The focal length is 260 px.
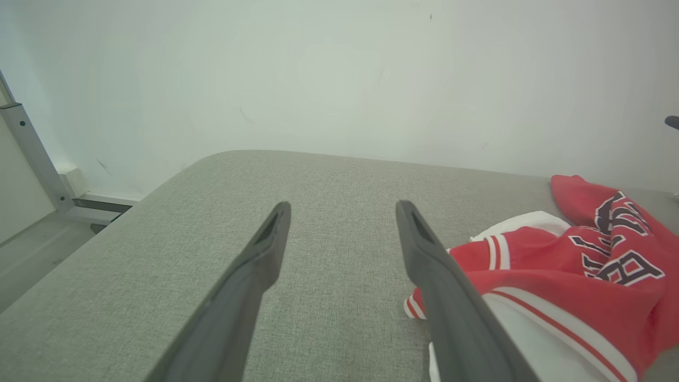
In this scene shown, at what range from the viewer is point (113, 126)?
675 mm

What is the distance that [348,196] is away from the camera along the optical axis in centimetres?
33.9

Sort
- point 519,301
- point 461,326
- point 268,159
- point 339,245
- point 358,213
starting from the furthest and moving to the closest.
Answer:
point 268,159, point 358,213, point 339,245, point 519,301, point 461,326

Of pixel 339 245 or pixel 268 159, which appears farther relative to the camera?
pixel 268 159

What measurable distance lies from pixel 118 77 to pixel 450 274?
2.790 feet

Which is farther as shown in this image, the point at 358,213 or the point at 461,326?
the point at 358,213

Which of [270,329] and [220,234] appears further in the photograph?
[220,234]

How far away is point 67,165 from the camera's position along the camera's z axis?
0.755 meters

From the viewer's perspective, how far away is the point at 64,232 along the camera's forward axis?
0.776 metres

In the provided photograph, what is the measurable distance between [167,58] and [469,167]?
760mm

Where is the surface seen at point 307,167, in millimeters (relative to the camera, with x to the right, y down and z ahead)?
(-51, -55, 415)

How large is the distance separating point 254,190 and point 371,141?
0.359 meters

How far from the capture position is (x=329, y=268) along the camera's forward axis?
0.240m

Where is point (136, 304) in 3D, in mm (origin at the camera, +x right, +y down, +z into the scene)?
(-169, 86, 208)

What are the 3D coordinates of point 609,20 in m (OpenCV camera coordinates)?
(0.524, -0.351, 0.458)

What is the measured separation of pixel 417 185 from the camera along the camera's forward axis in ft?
1.236

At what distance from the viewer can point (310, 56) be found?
0.548m

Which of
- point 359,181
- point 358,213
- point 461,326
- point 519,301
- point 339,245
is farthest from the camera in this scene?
point 359,181

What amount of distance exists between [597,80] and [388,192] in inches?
21.98

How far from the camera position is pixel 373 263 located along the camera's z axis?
246mm

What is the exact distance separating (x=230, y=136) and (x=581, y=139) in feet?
2.764

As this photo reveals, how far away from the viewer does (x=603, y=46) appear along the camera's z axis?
48.1 centimetres

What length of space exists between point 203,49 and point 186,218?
46.0 centimetres
